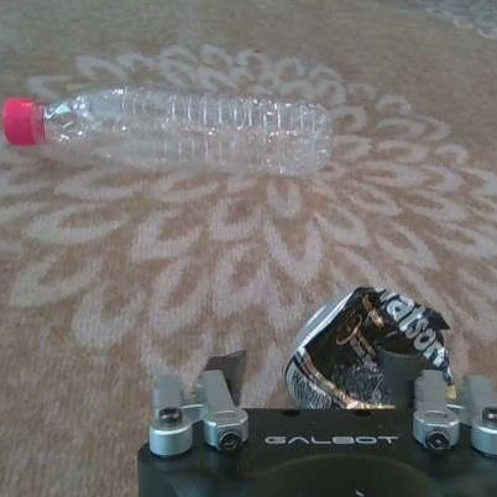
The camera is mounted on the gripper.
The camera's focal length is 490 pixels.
**Question:** How far back from the lens is the small dark wrapper @ x=364, y=348 (centimeters)?
**Answer:** Around 24.4 centimeters

**Question:** What is the maximum extent of the bottle @ x=144, y=127 (centimeters)?
**Answer:** Around 23.4 centimeters

**Question:** dist the small dark wrapper @ x=364, y=348 to the bottle @ x=144, y=127 (centimeters)?
**Answer:** Around 22.9 centimeters

**Question:** what is distance of the bottle @ x=144, y=127 to the camera
Use centimeters.
**Answer:** Around 35.2 centimeters

